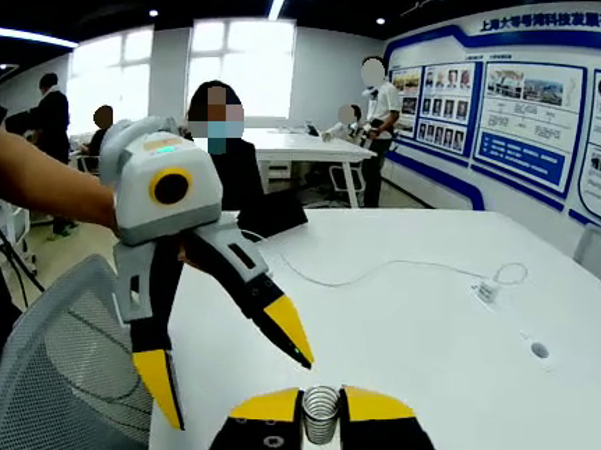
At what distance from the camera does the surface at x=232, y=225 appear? Somewhere near 8.5 inches.
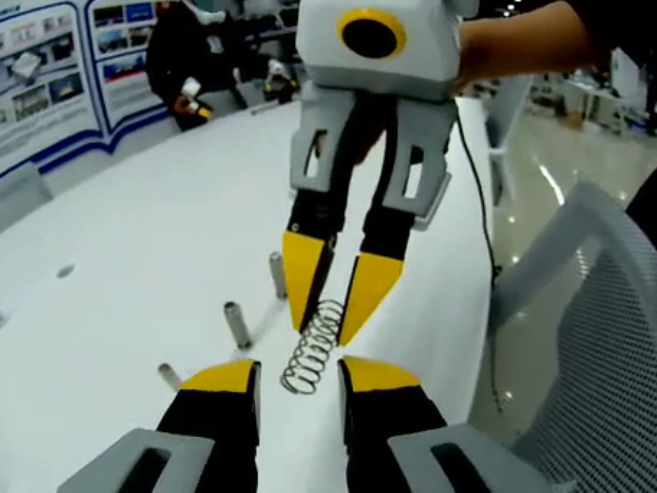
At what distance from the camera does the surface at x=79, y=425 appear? Somewhere near 7.3 inches.
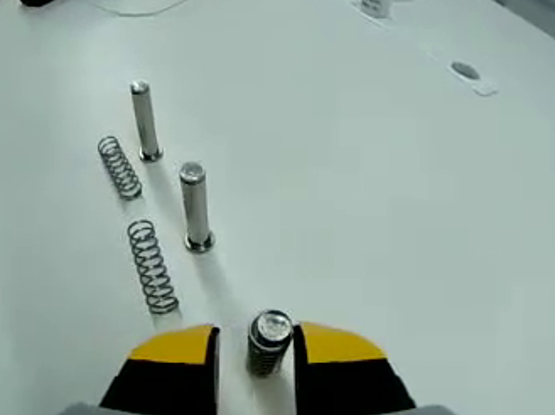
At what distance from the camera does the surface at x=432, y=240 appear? Somewhere near 8.5 inches.
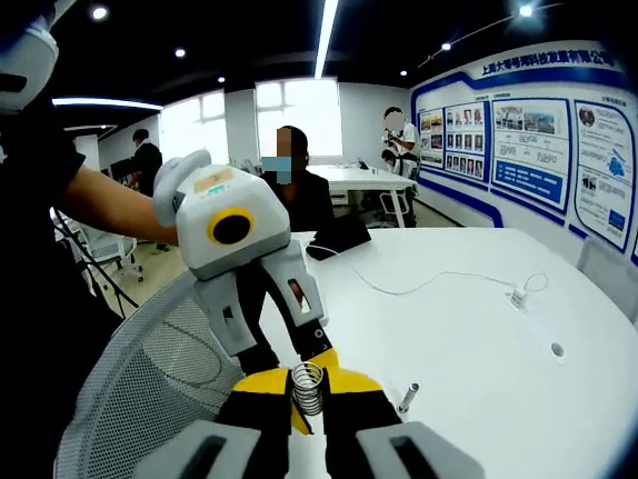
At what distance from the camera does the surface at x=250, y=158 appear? Somewhere near 177.4 inches.
